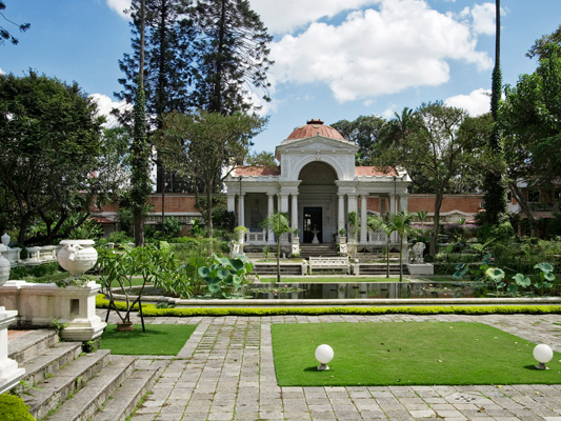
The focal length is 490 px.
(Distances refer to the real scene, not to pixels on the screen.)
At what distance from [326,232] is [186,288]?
74.9 feet

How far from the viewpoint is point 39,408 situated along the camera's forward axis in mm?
4304

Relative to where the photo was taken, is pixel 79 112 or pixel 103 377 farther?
pixel 79 112

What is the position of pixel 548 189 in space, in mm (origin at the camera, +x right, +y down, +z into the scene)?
(13332, -1020, 23906)

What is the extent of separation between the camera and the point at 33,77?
73.3ft

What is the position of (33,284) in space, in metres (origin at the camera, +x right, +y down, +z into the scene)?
(-3.31, 0.99, 6.54)

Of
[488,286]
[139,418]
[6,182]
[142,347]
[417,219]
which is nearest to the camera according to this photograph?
[139,418]

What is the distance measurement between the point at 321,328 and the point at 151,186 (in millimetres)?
19321

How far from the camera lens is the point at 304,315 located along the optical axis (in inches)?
476

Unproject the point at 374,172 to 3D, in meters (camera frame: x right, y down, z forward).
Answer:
(6.24, -2.56, 32.20)

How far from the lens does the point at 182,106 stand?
39.0 m

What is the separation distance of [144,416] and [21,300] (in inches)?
95.5

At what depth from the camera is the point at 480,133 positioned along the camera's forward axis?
84.5 ft

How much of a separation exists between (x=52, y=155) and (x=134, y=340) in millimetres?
15159

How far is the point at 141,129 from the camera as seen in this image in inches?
1056

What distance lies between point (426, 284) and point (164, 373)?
45.0ft

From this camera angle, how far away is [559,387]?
635 cm

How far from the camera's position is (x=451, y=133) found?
2587 centimetres

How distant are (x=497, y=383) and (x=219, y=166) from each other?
24.6 m

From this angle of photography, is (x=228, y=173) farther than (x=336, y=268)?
Yes

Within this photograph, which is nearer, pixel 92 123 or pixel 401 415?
pixel 401 415

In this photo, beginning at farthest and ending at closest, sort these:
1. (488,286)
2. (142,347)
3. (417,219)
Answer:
(417,219) > (488,286) > (142,347)

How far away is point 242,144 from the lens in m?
27.7
